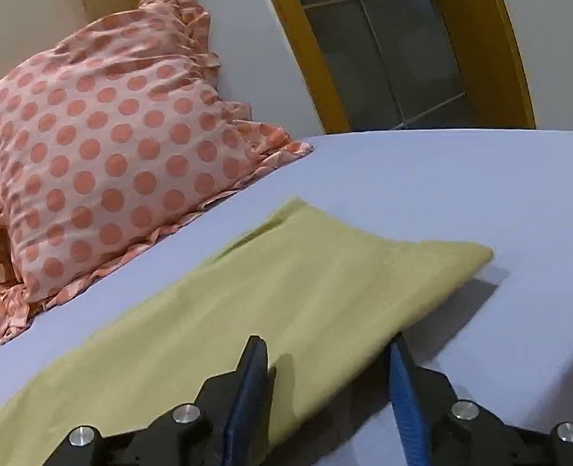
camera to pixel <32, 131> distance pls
About 37.7 cm.

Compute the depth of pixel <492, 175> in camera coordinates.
About 22.3 cm.

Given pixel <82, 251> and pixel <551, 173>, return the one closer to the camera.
Pixel <551, 173>.

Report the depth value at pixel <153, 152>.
About 41.1 cm.

